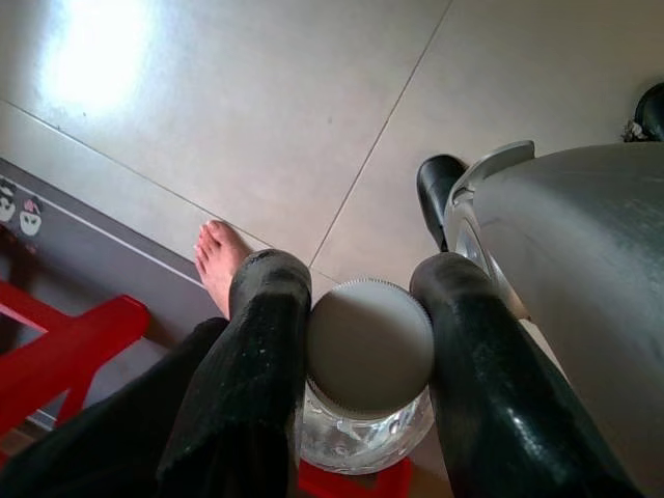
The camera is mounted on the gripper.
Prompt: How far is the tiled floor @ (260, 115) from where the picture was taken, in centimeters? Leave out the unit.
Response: 59.6

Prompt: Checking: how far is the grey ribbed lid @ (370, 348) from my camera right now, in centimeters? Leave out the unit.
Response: 7.9

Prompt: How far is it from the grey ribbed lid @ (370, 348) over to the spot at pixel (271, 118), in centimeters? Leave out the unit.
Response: 56.2

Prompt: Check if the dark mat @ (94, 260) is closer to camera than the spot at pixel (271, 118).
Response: no

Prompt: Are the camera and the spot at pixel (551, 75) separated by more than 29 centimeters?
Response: yes

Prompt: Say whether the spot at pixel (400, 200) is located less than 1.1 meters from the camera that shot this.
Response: yes

